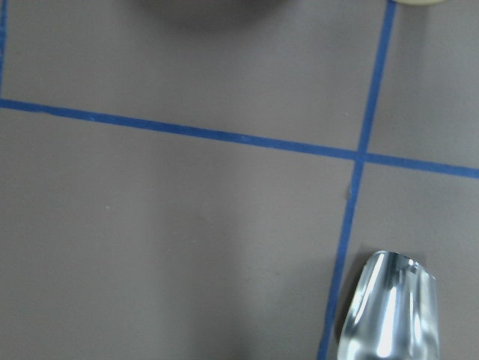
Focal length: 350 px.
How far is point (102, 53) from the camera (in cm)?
36.5
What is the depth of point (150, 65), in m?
0.36
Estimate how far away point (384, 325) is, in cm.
34.6
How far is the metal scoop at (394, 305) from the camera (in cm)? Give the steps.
Physical size ≈ 9.0 cm
Endpoints: (351, 305), (436, 305)
Size in pixels = 436 - 351 = 85 px
Distance = focal length · physical size / size in pixels = 350 · 9.0 / 85 = 37.1 cm
